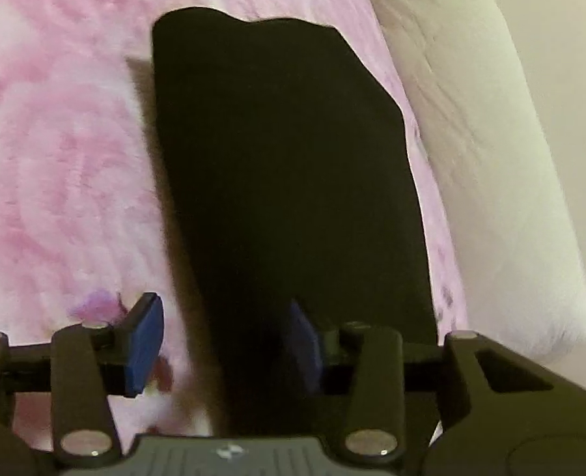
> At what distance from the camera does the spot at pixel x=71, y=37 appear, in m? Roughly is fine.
about 0.19 meters
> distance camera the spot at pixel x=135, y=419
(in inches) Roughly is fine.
about 6 inches
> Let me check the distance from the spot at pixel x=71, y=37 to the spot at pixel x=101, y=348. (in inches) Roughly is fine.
about 6 inches
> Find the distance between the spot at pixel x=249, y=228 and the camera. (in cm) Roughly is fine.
about 19 centimeters
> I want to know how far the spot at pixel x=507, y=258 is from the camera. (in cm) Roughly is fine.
about 85 centimeters
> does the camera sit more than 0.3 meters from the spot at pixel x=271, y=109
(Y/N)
N
